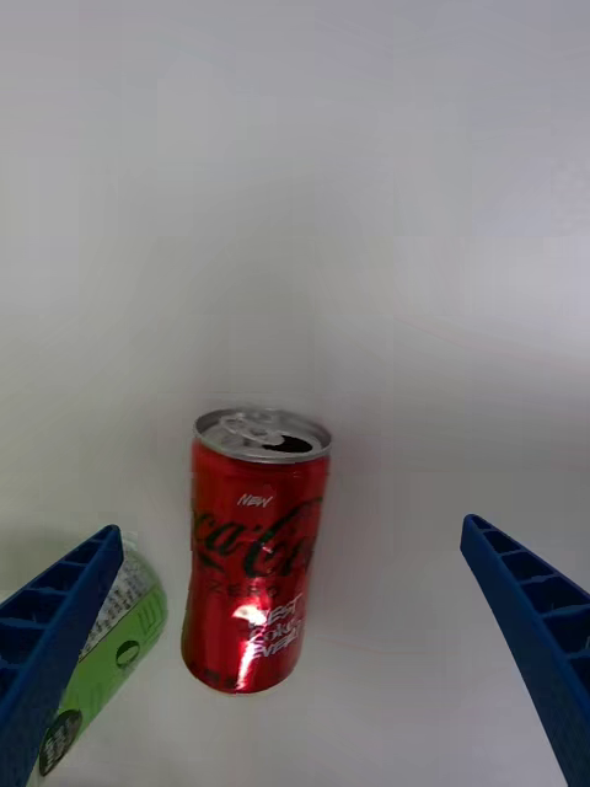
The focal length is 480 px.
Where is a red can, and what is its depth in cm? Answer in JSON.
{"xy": [257, 546], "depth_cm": 16.6}
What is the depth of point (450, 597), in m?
0.205
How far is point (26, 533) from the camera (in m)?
0.275
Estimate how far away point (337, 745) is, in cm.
24.2
